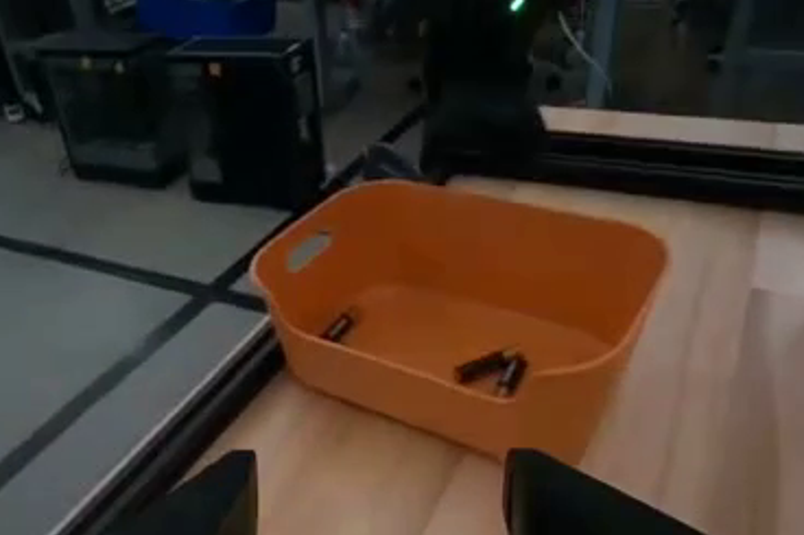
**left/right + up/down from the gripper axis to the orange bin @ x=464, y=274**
right by 8.9 cm and down by 5.1 cm

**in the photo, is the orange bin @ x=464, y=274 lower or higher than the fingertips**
higher

